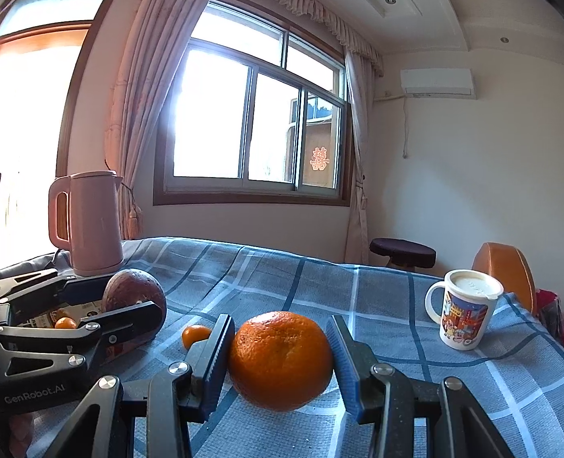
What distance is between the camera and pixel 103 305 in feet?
0.410

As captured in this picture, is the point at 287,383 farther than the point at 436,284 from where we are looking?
No

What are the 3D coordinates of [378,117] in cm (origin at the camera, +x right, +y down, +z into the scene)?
(104.9, -125.1, 237.7)

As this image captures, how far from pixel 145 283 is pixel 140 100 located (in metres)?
1.172

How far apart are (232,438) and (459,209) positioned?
2426mm

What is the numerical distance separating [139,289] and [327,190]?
7.256 ft

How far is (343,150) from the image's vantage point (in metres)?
2.279

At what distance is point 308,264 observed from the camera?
45.1cm

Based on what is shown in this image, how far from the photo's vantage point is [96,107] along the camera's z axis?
33.37 inches

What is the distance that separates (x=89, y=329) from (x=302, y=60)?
2431 mm

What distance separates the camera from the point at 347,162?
2326mm

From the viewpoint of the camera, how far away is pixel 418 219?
2.164 meters

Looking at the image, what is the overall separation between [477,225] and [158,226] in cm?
248.2

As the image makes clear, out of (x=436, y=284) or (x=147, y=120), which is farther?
(x=147, y=120)

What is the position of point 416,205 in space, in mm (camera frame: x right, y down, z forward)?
(1321, -261, 2172)

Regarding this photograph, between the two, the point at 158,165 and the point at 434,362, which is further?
the point at 158,165

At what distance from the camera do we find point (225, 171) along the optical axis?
1.562 meters

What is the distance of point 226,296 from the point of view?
0.380 metres

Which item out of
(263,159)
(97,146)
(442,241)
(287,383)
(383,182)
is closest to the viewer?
(287,383)

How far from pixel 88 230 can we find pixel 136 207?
674 mm

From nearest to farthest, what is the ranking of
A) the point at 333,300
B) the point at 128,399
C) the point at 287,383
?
the point at 128,399
the point at 287,383
the point at 333,300

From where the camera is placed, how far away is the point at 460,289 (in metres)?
0.258

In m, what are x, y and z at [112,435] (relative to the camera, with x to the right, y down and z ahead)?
(-0.045, 0.053, 0.036)
